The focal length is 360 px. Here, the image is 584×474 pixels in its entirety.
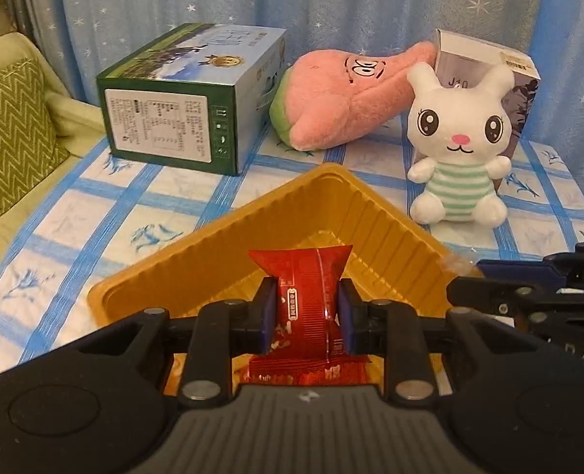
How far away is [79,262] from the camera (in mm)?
356

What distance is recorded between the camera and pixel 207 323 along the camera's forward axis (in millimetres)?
91

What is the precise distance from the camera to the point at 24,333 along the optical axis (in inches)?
11.47

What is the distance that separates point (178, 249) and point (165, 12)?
752 millimetres

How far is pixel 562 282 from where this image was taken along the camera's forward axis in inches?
5.97

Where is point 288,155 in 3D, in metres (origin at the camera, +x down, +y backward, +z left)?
(-0.114, -0.503, 0.005)

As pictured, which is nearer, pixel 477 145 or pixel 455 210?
pixel 477 145

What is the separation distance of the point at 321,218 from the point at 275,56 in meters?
0.295

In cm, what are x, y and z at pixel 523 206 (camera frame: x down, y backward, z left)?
(-3.6, -44.5, -33.1)

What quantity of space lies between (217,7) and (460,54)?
534mm

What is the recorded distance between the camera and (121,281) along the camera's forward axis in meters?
0.272

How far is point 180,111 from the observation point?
0.407 m

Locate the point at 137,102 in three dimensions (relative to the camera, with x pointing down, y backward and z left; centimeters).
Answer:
(-16.6, -40.8, 19.8)

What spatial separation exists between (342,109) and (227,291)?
25.7 cm

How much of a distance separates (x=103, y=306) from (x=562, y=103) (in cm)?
77.2

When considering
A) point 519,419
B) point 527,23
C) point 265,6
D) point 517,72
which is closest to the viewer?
point 519,419

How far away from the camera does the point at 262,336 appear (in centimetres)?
9.7

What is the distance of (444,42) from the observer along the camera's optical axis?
37.2cm

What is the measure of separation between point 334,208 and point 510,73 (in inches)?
10.20

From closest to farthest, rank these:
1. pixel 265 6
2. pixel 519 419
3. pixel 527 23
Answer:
pixel 519 419 → pixel 527 23 → pixel 265 6

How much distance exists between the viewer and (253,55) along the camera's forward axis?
0.445m

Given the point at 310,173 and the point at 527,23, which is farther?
the point at 527,23

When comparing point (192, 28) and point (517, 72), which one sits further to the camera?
point (192, 28)
